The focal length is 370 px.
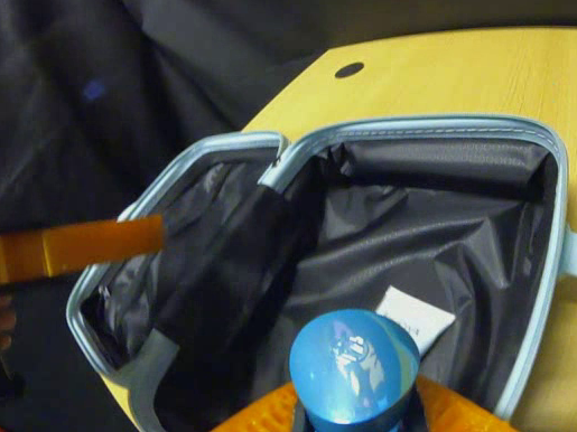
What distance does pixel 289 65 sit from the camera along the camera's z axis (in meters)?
0.74

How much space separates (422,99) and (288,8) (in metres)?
0.39

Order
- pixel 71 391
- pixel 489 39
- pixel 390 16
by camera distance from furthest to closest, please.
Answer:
pixel 71 391 → pixel 390 16 → pixel 489 39

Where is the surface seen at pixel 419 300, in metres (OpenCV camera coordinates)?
(0.096, 0.072, 0.248)

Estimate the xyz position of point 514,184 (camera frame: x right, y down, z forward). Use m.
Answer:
(0.165, -0.029, 0.227)

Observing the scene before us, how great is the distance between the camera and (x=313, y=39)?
65.5 centimetres

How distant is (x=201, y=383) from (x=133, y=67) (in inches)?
31.01

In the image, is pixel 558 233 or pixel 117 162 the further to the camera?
pixel 117 162

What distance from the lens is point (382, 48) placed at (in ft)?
1.91

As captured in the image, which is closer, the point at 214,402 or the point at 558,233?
the point at 558,233

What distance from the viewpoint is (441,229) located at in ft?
0.88

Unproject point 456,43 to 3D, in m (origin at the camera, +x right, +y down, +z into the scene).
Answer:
(0.255, -0.323, 0.474)

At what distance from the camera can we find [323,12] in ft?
1.91

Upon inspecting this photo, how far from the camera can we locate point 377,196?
33.9 centimetres

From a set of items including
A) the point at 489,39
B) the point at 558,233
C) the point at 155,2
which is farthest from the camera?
the point at 155,2

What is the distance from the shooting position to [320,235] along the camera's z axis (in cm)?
34.8

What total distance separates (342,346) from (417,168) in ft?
0.78

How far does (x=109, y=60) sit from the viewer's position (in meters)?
0.70

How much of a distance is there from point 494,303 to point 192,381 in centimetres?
24.1

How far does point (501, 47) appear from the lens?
40.7cm

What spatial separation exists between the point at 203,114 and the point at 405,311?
2.618 ft

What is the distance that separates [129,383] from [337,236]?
236 mm

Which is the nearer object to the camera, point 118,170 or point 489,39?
point 489,39
